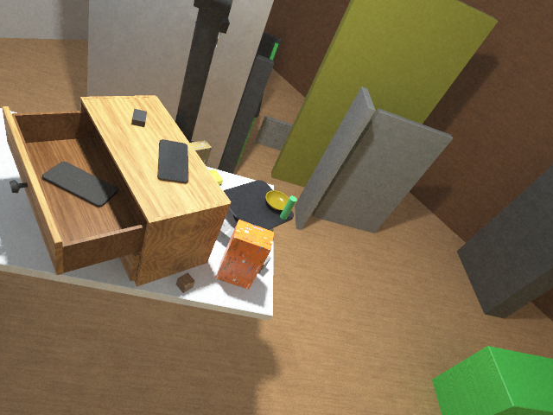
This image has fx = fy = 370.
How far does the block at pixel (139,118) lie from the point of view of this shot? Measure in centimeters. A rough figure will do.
94
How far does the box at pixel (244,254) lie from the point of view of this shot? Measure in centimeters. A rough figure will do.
92
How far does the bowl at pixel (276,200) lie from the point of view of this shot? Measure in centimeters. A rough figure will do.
120
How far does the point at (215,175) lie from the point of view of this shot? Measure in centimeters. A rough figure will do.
124
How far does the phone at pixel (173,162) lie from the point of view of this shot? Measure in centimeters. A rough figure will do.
88
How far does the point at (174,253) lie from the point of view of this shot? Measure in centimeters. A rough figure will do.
89
